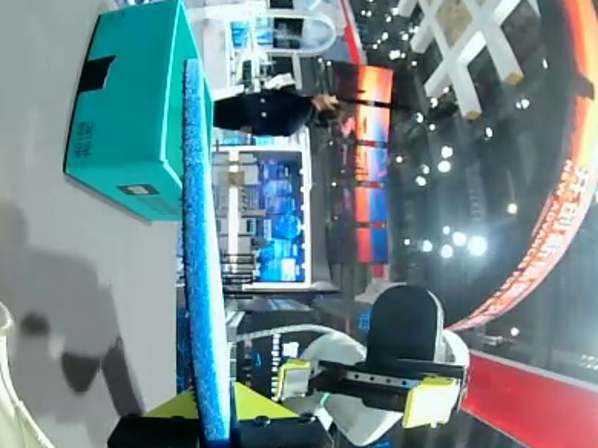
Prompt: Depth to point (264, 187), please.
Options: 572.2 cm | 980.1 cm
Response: 572.2 cm

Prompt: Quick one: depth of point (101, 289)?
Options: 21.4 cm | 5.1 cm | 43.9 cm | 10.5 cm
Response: 43.9 cm

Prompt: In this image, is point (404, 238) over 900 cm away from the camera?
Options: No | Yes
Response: No

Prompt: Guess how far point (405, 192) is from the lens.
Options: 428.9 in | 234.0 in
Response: 234.0 in

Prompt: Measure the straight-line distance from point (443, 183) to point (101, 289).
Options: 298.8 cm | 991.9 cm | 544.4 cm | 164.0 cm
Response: 544.4 cm

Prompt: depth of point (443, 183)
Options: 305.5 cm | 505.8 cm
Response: 505.8 cm

